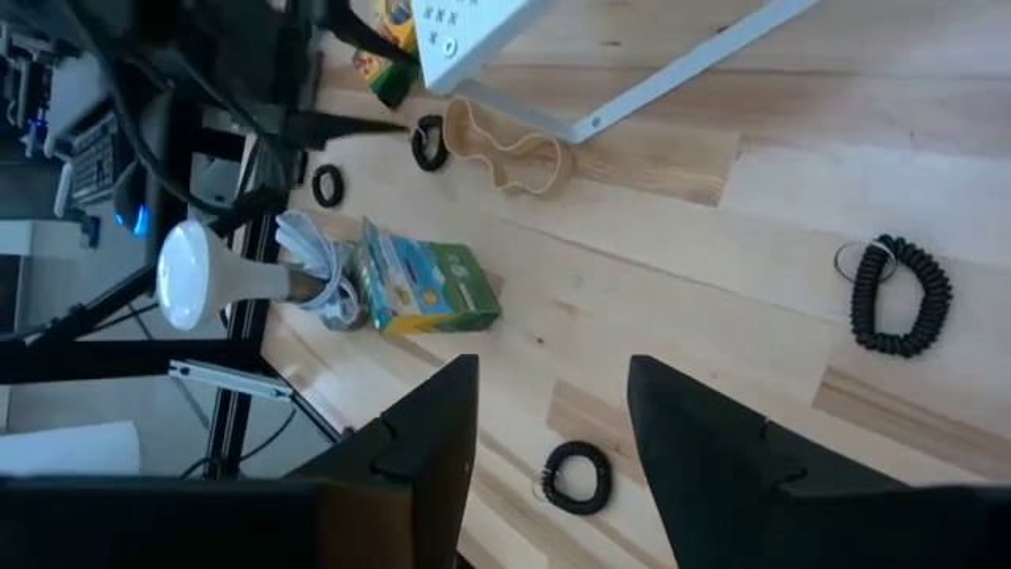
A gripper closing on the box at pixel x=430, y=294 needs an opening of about 11 cm.
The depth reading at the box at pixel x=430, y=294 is 37 cm.
